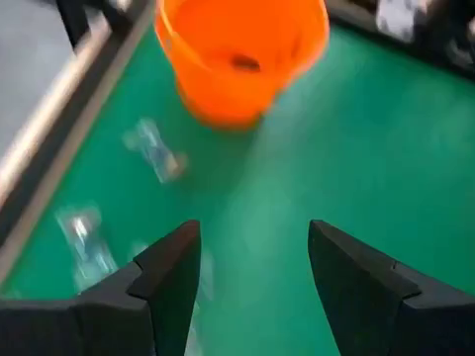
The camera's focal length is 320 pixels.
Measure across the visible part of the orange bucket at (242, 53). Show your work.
Actual size: about 11.4 cm
Opposite edges: (172, 64), (312, 64)
Size in pixels = 312 - 172 = 140 px
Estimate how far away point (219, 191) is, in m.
0.33
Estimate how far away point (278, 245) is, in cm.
32.2
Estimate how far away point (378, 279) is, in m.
0.07
